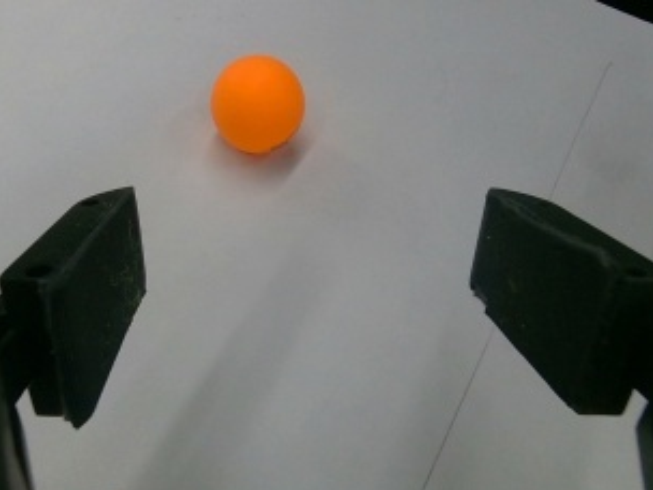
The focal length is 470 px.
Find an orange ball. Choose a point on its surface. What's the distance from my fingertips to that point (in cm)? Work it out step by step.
Where the fingertips would meet: at (299, 237), depth ≈ 10.8 cm
Orange ball: at (258, 91), depth ≈ 18.5 cm
Ahead = object depth − fingertip depth = 18.5 − 10.8 = 7.7 cm
Right of the fingertips ≈ -1.3 cm
Down from the fingertips ≈ -6.2 cm
Total distance = √(ahead² + right² + down²) = √(7.7² + (-1.3)² + (-6.2)²) = 10.0 cm
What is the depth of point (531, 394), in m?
0.17
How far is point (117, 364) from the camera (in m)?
0.16
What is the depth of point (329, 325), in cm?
17.6
